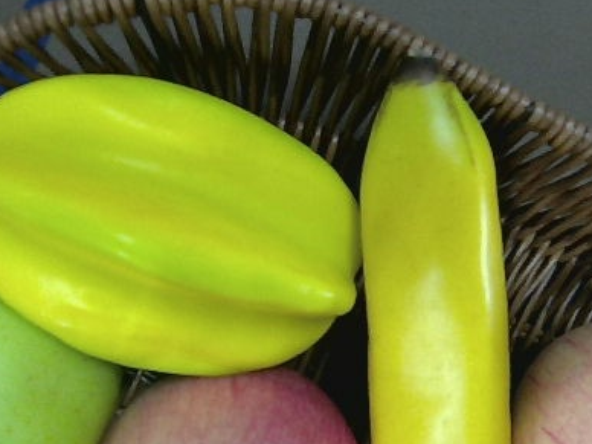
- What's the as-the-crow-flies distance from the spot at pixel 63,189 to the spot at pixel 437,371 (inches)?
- about 3.9 inches
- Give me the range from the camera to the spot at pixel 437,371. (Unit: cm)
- about 17.6 centimetres
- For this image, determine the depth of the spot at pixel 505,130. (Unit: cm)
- about 19.1 centimetres
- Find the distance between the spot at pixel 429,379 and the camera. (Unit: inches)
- about 7.0 inches
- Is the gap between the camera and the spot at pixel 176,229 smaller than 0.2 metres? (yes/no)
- yes
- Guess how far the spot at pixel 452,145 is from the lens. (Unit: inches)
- about 6.6 inches
